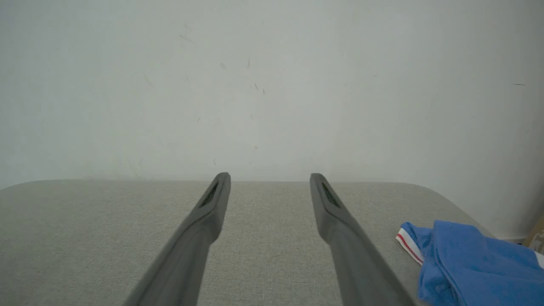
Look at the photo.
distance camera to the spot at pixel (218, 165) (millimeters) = 621
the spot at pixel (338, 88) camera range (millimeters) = 516
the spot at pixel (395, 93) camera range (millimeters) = 513
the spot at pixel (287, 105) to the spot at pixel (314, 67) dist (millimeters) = 108
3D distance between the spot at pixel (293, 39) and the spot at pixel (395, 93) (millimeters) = 281
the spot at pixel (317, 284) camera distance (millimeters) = 234
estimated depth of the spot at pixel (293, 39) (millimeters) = 479
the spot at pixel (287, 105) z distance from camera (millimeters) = 540
